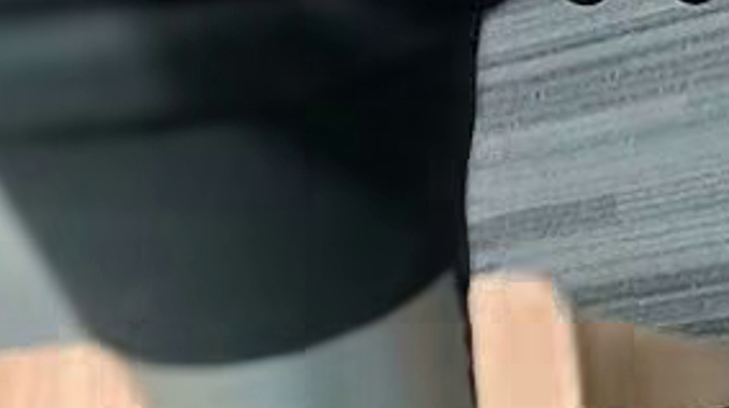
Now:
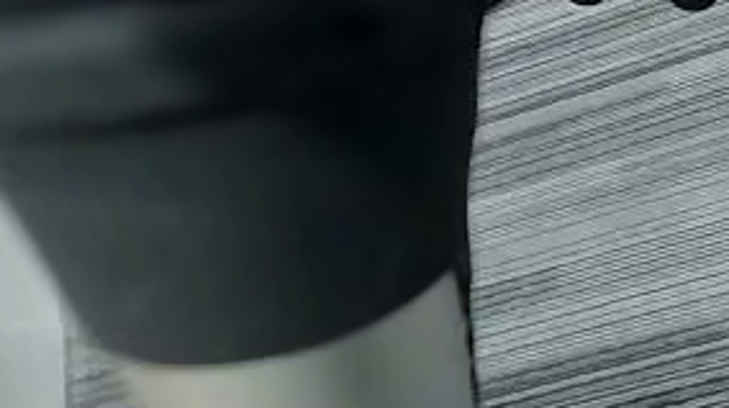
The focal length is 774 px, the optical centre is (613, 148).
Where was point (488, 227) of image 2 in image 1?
[552, 151]
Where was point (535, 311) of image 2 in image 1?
[592, 235]
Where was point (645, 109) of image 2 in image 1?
[712, 47]
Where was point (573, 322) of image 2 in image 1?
[630, 247]
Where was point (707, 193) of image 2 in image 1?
out of view
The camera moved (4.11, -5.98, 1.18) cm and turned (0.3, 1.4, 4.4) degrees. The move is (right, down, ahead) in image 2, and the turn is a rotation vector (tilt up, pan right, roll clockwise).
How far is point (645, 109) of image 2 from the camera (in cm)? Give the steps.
Same point in image 1: (712, 47)
Lens distortion: small
With the camera's turn undone = (712, 47) rotated by (-0.3, -1.4, -4.4) degrees = (685, 45)
Shift in y = 45 - 109 = -64 px
Pixels from centre = 45 - 148 = -103 px
Depth = (focal length × move down - pixels from centre × move ahead) / shift = (774 × (-5.98) - (-103) × 1.18) / (-64) = (-4628.52 - (-121.54)) / (-64) = -4506.98 / (-64) = 70.4 cm
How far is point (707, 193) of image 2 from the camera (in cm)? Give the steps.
Same point in image 1: out of view, so can't triangulate
Depth ≈ 67.6 cm
